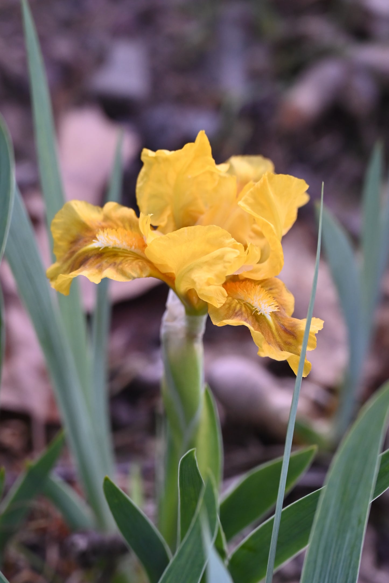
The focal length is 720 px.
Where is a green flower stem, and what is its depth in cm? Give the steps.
Position in the image: (179, 400)
Edges: (171, 545), (176, 295)
Apparent size = √((176 − 171)² + (545 − 295)²) = 250 px
True size ≈ 6.0 cm
Distance = focal length × true size ÷ apparent size = 720 × 6.0 ÷ 250 = 17.3 cm
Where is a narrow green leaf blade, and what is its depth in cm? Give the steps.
Position in the image: (101, 340)
Edges: (106, 472), (120, 137)
Apparent size = √((120 − 106)² + (472 − 137)²) = 335 px
True size ≈ 10.3 cm
Distance = focal length × true size ÷ apparent size = 720 × 10.3 ÷ 335 = 22.1 cm
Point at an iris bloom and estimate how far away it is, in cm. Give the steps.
Position in the image: (196, 241)
Edges: (66, 204), (320, 320)
Apparent size = √((320 − 66)² + (320 − 204)²) = 279 px
True size ≈ 6.4 cm
Distance = focal length × true size ÷ apparent size = 720 × 6.4 ÷ 279 = 16.5 cm
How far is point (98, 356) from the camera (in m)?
0.219
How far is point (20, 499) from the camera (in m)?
0.198
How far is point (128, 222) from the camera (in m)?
0.174
